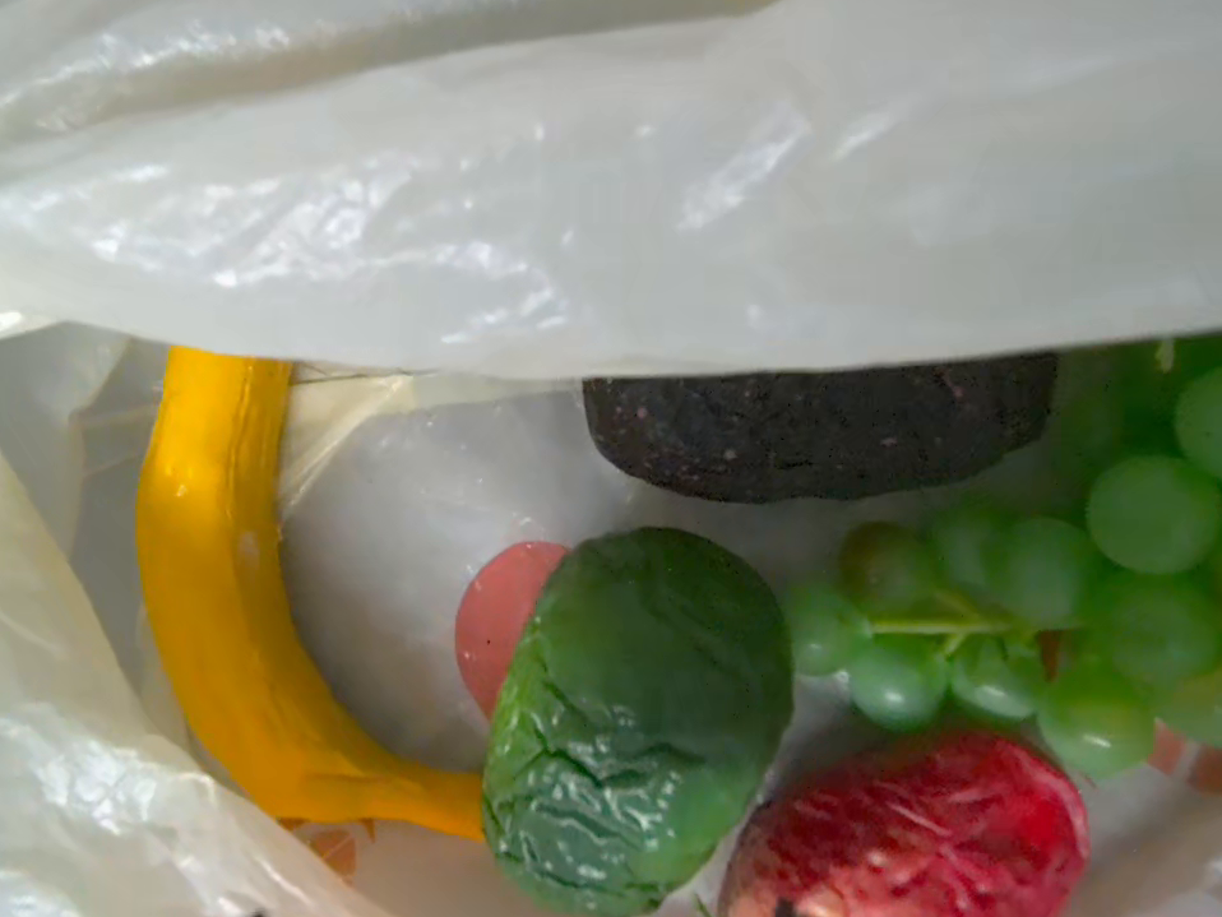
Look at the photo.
If a tool sweeps the banana rightward in the camera image, does the banana get closer to the green bumpy fruit at (639, 713)?
=> Yes.
If a robot wrongly reported which side of the banana the strawberry at (933, 885) is on, what did it report, left or right?
=> Left.
Want the strawberry at (933, 885) farther from the image centre? Push it from which side, right or left?
=> Left.
Viewed upside down, would the green bumpy fruit at (639, 713) look higher in the photo than the strawberry at (933, 885)?
=> No.
